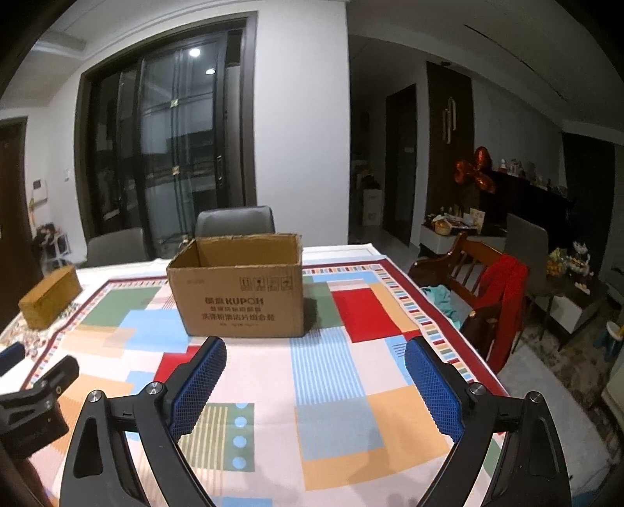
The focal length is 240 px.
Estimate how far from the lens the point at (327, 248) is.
2.8 feet.
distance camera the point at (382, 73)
8.3 feet.
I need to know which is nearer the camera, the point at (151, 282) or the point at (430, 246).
The point at (151, 282).
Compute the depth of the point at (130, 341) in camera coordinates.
1.2 feet.
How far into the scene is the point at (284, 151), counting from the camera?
4.4 feet.
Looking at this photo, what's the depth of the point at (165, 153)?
4.3 feet.
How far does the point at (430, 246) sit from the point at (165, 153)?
8.4 feet.
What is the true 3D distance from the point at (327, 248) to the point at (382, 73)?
11.0 feet.
